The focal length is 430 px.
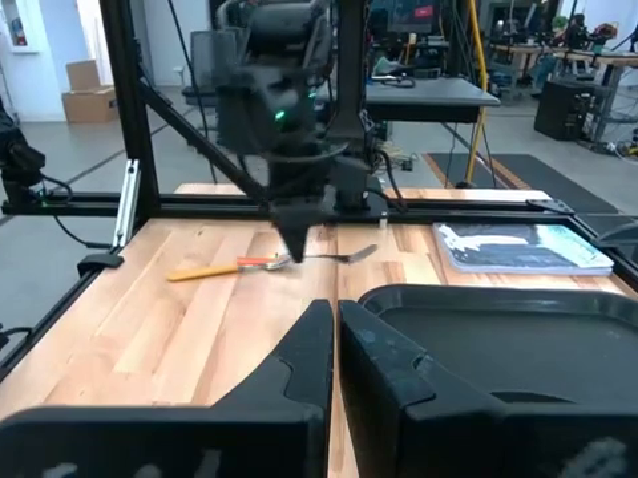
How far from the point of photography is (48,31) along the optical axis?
14.400ft

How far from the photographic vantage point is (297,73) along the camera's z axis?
0.399 metres

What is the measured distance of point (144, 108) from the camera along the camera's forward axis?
68.3cm

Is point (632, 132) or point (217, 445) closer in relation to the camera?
point (217, 445)

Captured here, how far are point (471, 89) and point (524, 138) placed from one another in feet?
11.875

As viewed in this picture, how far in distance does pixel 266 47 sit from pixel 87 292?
38.4cm

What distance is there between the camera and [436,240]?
69.6cm

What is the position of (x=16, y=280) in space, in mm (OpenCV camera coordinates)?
(-1550, 214, 2099)

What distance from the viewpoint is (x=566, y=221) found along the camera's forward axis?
746 mm

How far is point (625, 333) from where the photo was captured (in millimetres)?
500

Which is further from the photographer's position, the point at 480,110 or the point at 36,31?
the point at 36,31

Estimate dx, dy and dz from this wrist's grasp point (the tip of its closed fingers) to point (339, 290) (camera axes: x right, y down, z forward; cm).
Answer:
(2.1, 4.8, 45.7)

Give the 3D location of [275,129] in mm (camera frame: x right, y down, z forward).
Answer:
(-39, -96, 377)

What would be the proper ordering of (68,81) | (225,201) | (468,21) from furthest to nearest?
(68,81) → (468,21) → (225,201)

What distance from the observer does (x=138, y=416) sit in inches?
1.33

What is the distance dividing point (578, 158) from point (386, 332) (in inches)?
174.91

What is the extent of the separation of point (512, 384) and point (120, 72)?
0.670 m

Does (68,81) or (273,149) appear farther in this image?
(68,81)

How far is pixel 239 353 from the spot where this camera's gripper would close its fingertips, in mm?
372

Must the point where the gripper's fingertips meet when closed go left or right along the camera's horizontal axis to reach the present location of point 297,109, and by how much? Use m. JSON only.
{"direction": "left", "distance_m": 0.026}

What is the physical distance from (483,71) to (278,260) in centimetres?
93.9

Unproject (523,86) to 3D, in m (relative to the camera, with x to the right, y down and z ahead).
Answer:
(2.485, -1.860, 5.354)

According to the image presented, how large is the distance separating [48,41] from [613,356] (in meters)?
5.556

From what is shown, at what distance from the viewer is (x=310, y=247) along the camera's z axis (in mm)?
668

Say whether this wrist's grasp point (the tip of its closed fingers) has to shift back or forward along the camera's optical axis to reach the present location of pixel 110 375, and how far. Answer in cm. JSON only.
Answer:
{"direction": "forward", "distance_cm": 31.1}

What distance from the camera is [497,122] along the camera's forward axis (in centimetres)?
496.8

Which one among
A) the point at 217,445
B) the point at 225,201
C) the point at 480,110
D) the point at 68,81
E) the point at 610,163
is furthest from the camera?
the point at 68,81
